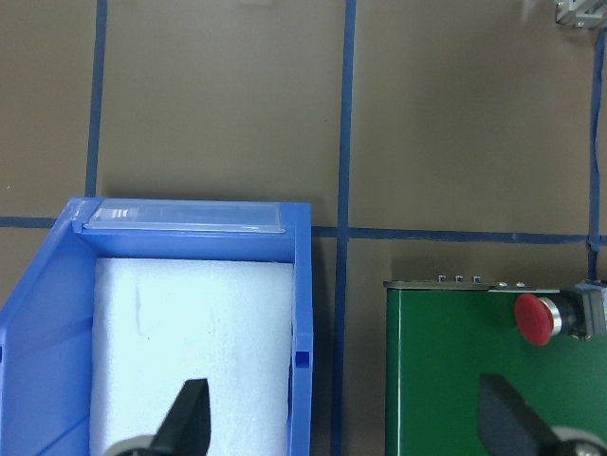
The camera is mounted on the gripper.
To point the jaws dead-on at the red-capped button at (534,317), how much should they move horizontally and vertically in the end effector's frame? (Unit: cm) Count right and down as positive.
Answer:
(16.0, 2.9)
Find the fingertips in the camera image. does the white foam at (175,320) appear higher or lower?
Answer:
higher
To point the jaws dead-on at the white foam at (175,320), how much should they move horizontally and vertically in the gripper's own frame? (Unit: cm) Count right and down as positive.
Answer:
(-12.7, 4.6)
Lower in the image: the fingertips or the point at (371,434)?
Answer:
the point at (371,434)
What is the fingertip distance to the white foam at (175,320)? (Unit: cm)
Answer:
25.4
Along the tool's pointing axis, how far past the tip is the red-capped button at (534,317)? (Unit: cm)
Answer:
17.4
